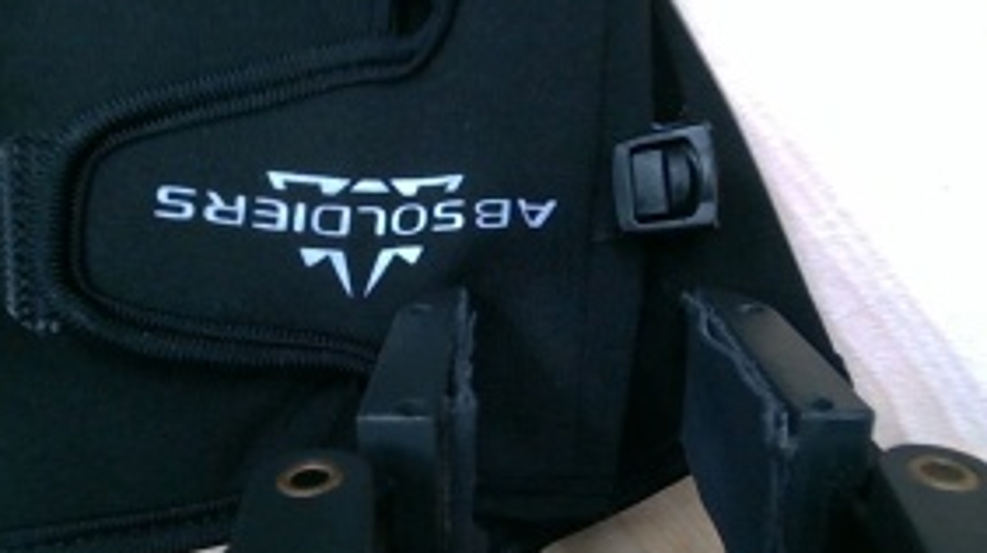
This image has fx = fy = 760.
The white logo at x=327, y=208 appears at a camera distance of 10 cm.
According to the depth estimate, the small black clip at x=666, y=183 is 10 cm from the camera.
